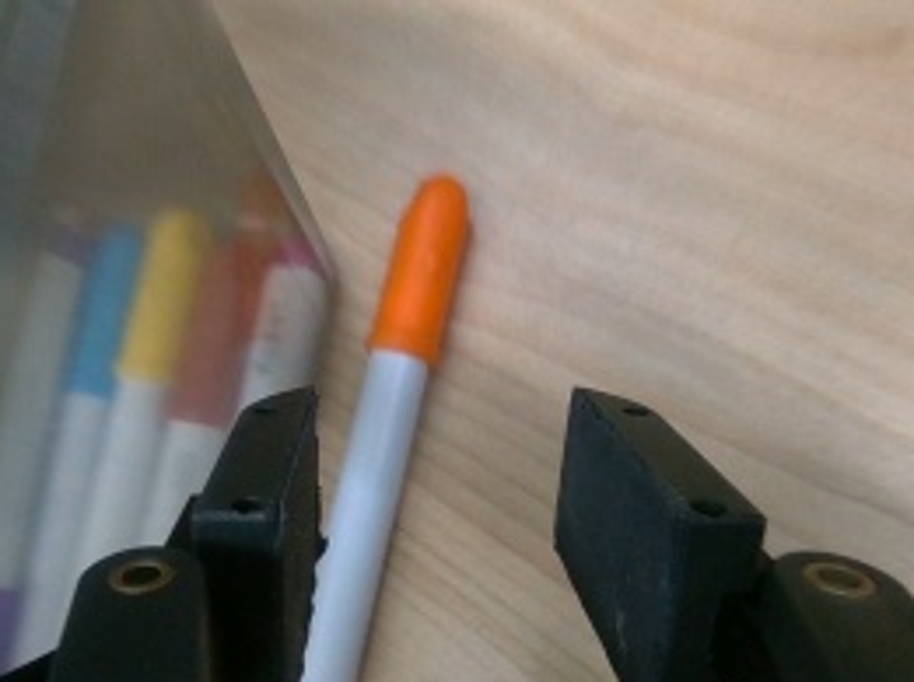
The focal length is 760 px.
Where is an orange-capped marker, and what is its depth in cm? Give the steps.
Position in the image: (386, 456)
Endpoints: (344, 452), (405, 468)
Span in the image = √((405 − 344)² + (468 − 452)²) = 63 px
Real span ≈ 1.4 cm
Depth = focal length × real span ÷ span in the image = 760 × 1.4 ÷ 63 = 16.9 cm
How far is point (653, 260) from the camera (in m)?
0.18
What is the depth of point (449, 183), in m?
0.18
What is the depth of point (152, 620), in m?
0.06
